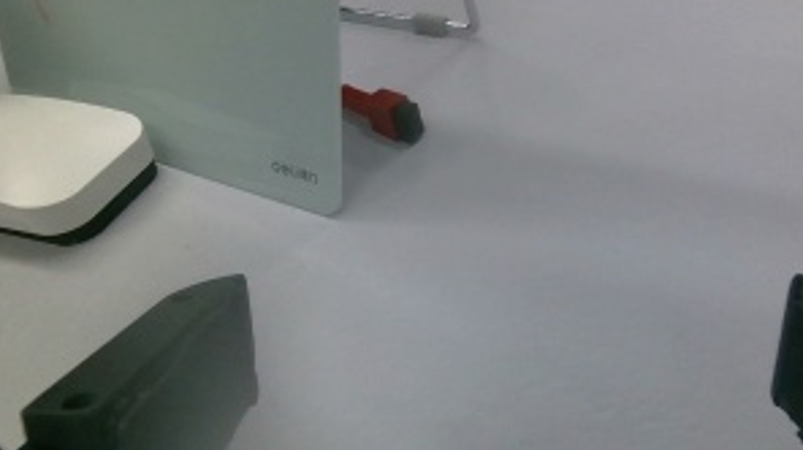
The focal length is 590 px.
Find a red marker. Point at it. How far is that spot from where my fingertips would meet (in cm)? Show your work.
Where the fingertips would meet: pixel (506, 294), depth ≈ 11.2 cm
Red marker: pixel (381, 112), depth ≈ 24.5 cm
Ahead = object depth - fingertip depth = 24.5 - 11.2 = 13.3 cm
Right of the fingertips ≈ -4.2 cm
Down from the fingertips ≈ -6.8 cm
Straight-line distance = sqrt(ahead^2 + right^2 + down^2) = sqrt(13.3^2 + (-4.2)^2 + (-6.8)^2) = 15.5 cm
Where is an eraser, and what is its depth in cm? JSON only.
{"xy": [17, 158], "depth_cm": 22.2}
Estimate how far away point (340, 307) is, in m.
0.187
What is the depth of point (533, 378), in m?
0.161
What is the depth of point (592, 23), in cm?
30.5
